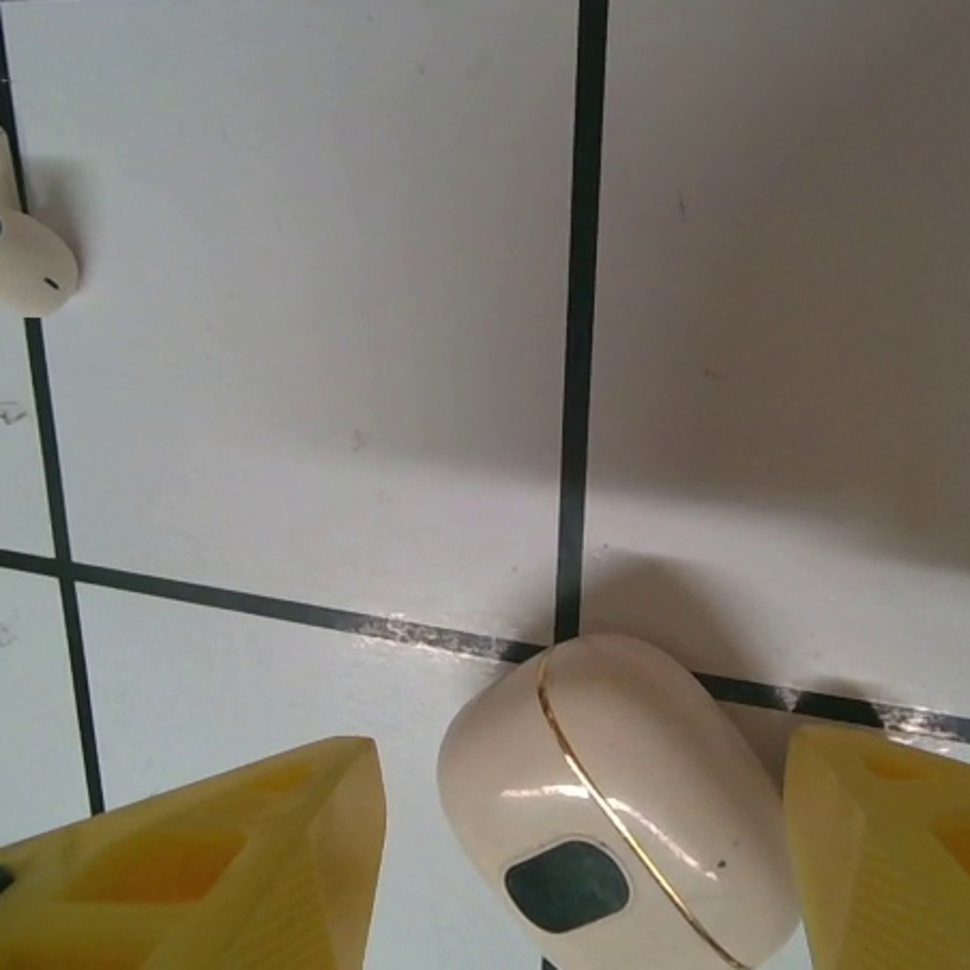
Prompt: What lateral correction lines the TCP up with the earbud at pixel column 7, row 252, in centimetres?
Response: Left by 9.0 cm.

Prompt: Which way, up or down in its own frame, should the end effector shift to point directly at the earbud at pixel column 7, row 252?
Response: Up.

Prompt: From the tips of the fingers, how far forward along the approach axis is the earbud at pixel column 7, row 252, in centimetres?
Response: 6.6 cm.

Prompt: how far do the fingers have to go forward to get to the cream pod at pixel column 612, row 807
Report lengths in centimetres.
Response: 1.2 cm.

